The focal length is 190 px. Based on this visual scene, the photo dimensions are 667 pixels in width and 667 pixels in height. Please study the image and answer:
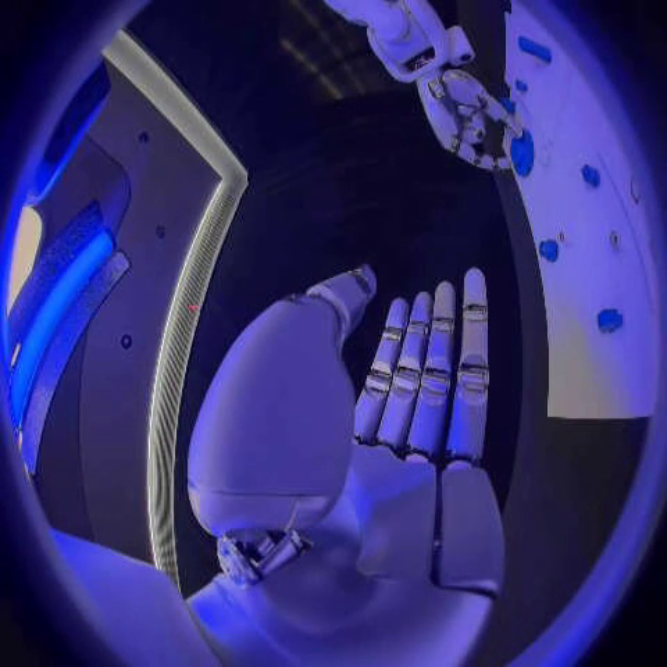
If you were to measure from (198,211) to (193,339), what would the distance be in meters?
0.849

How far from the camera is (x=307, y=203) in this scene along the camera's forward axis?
905 millimetres

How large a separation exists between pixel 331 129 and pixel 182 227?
124.9 cm

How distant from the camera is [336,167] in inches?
35.23

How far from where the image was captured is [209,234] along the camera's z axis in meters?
1.211

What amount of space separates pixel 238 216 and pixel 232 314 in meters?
0.770

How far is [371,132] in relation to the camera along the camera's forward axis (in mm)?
869

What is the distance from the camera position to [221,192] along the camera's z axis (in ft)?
4.261

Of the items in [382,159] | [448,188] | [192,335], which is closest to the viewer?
[448,188]

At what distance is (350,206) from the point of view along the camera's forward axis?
0.770 meters

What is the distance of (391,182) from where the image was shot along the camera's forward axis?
28.07 inches

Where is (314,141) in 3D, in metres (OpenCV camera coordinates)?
(-0.161, -1.135, 1.101)

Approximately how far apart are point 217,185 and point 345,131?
3.830 ft

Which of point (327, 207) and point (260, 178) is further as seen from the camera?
point (260, 178)

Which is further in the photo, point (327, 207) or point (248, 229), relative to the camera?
point (248, 229)

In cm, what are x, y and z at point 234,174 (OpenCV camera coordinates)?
(-95.1, -118.8, 135.5)

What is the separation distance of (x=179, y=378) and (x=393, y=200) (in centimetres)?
145.6

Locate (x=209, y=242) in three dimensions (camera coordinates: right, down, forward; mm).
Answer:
(-992, -571, 1202)

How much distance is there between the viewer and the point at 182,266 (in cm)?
109.4

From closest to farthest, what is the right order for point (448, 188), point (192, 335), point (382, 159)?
point (448, 188) < point (382, 159) < point (192, 335)

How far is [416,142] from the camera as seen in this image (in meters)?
0.714

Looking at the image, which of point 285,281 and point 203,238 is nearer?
point 285,281

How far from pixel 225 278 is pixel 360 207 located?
2.928ft
